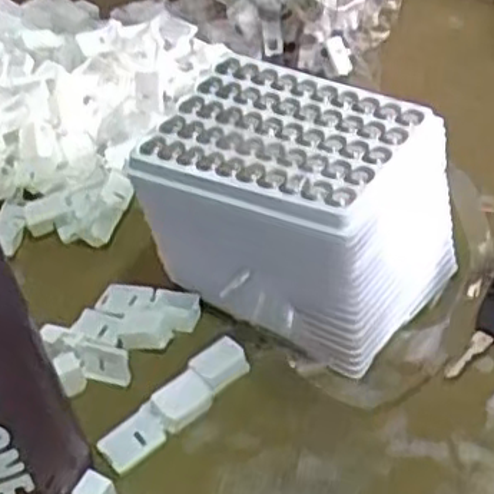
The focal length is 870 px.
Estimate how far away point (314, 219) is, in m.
0.388
